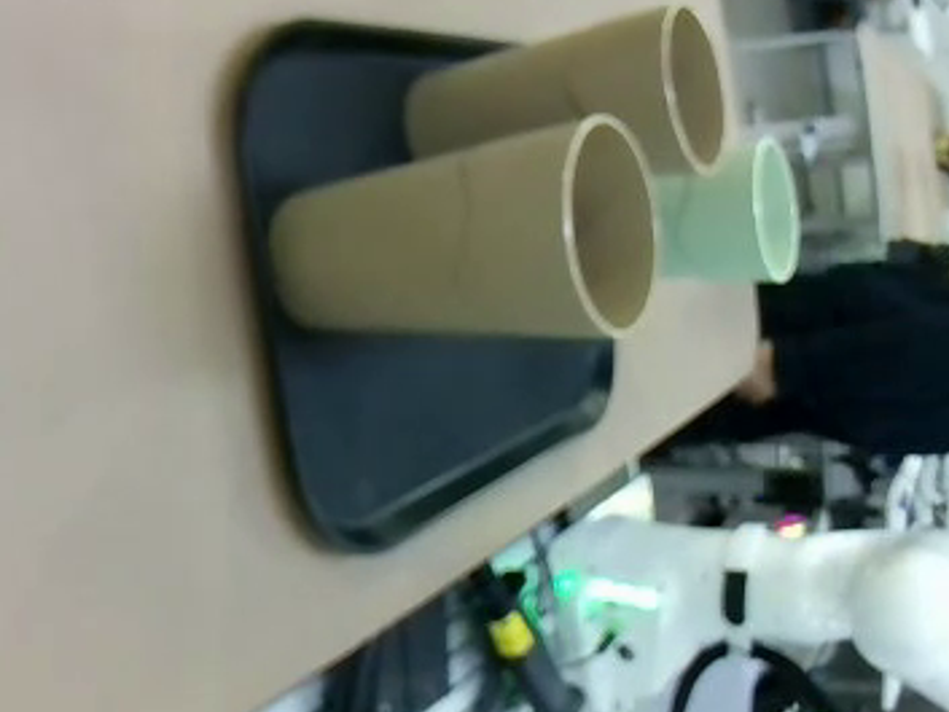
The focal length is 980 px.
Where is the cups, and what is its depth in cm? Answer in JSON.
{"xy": [469, 232], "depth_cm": 36.8}
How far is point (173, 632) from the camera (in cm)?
39.4
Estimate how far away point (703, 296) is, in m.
0.909
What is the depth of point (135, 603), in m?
0.378
